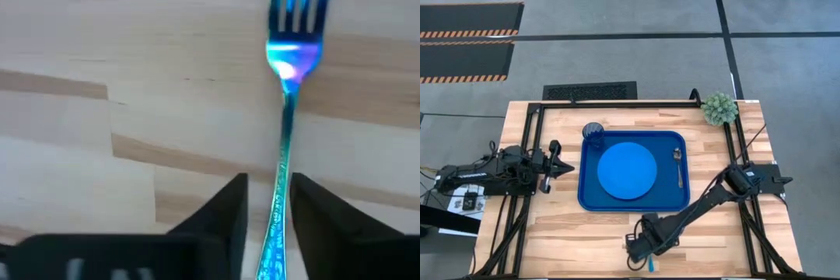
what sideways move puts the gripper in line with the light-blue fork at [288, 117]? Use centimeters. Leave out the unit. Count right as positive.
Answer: +0.7
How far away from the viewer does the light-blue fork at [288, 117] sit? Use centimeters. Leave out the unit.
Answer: 9.8
